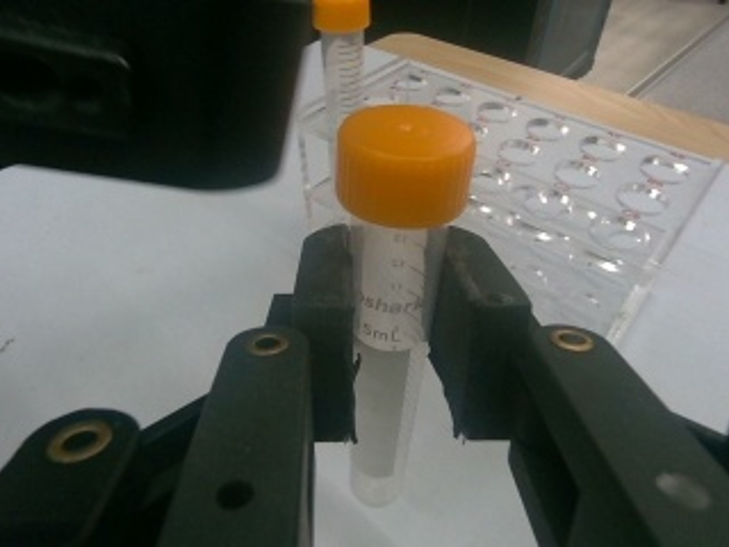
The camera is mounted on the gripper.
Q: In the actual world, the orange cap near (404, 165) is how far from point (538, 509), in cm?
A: 5
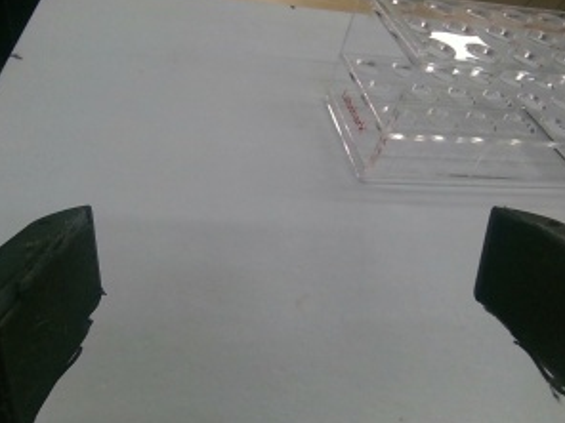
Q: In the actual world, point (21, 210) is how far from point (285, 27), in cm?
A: 25
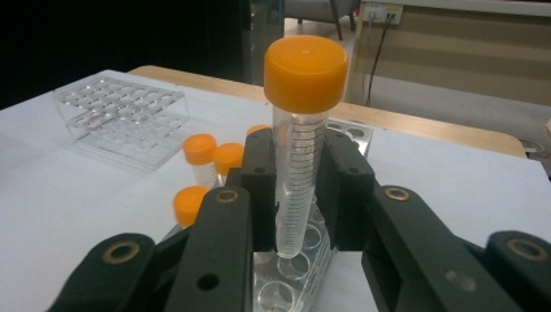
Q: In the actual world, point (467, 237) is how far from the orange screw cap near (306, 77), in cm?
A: 30
